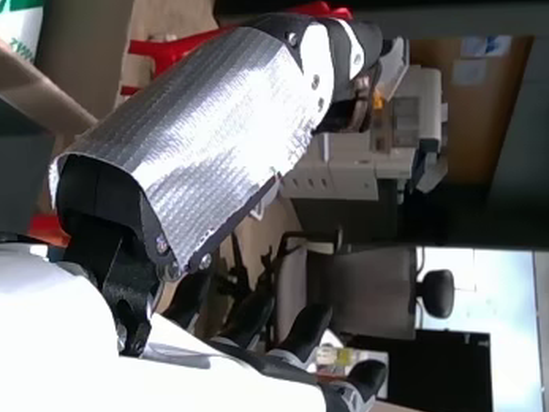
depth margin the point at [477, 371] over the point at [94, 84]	4.5 meters
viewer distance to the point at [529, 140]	4.2 meters
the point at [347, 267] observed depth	3.0 meters
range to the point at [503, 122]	4.2 meters
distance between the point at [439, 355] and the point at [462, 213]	1.1 meters
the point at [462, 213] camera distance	5.1 meters
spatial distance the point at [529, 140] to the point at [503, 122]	0.2 meters
